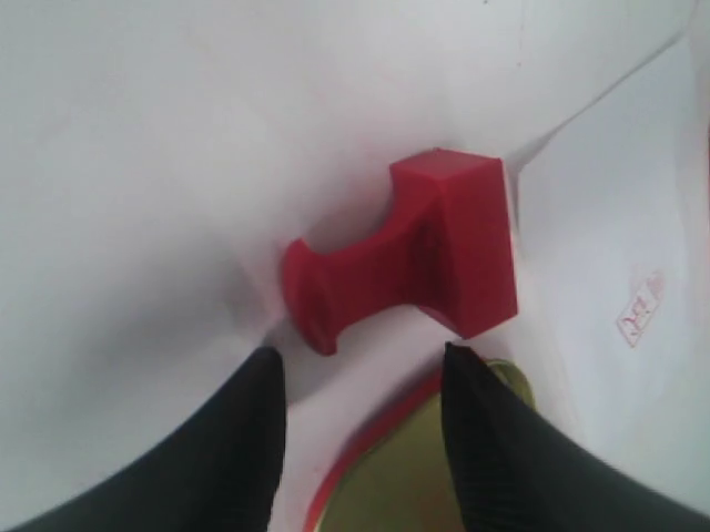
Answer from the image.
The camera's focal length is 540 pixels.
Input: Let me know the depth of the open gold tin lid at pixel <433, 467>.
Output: Maybe 162 millimetres.
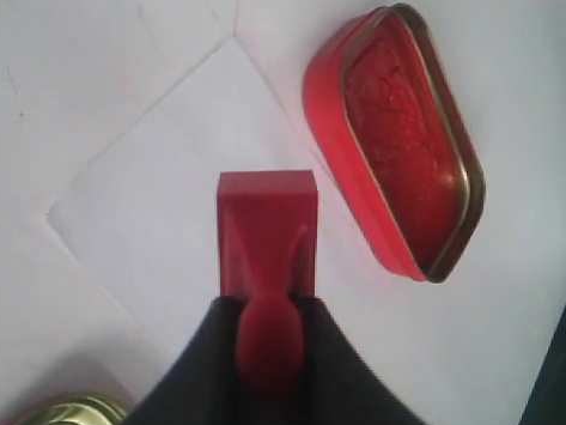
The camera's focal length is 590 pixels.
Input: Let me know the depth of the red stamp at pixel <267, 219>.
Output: Maybe 112 millimetres.
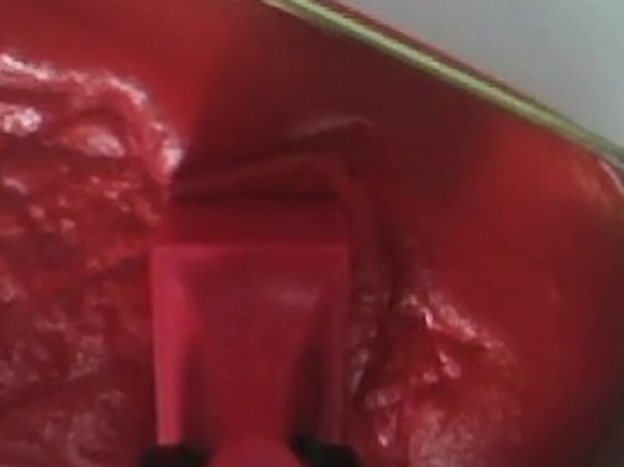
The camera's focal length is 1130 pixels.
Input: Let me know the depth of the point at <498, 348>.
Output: Maybe 149 millimetres.
